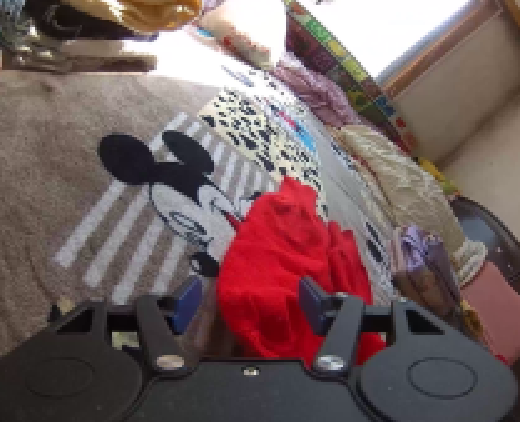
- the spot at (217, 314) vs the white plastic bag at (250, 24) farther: the white plastic bag at (250, 24)
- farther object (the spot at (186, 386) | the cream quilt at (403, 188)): the cream quilt at (403, 188)
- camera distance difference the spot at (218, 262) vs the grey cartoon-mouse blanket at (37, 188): 9.4 cm
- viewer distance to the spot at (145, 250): 19.3 cm
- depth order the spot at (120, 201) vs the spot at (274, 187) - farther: the spot at (274, 187)
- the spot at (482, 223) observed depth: 121.1 cm
